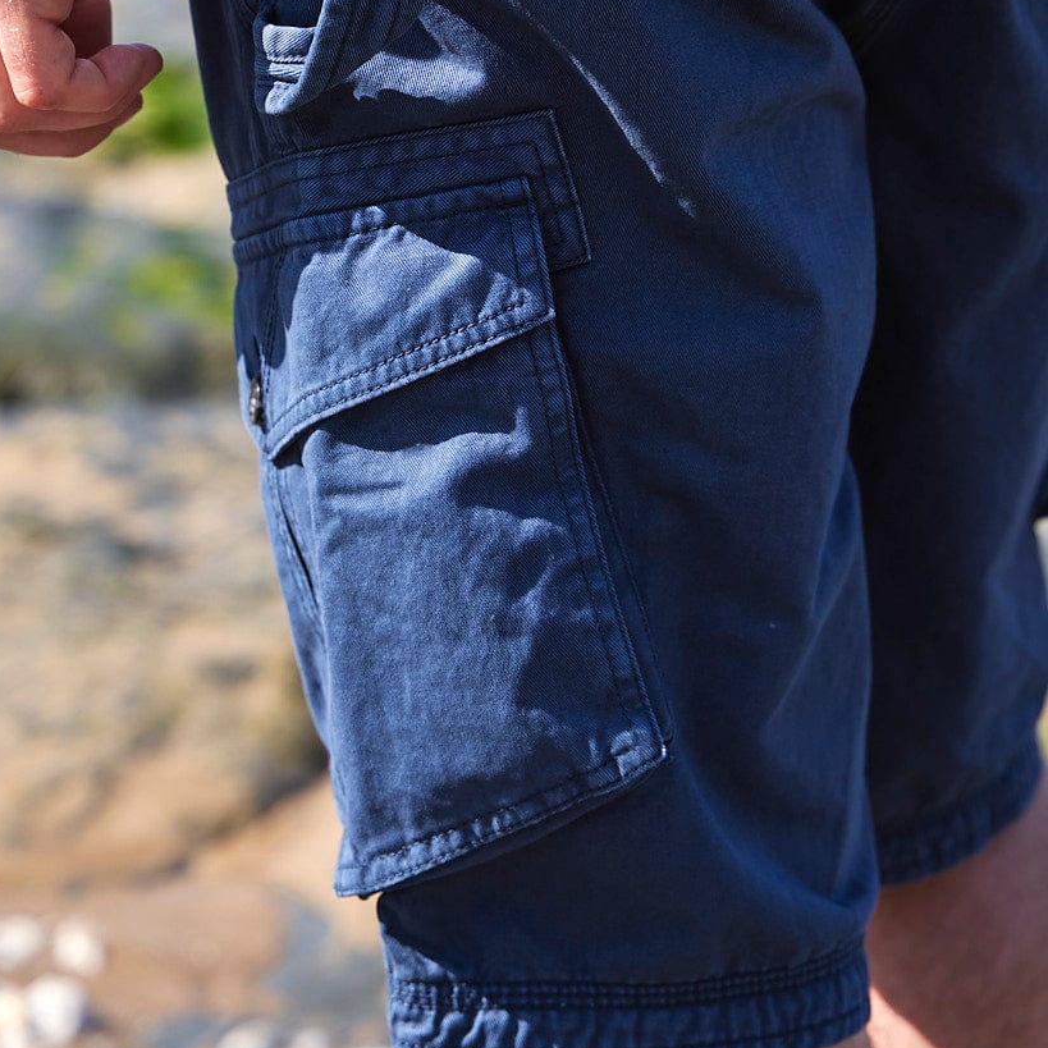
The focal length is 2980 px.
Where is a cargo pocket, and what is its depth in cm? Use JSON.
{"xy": [434, 493], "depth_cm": 107.3}
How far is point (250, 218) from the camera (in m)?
1.14
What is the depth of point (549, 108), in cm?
107.3
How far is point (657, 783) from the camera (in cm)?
108.1
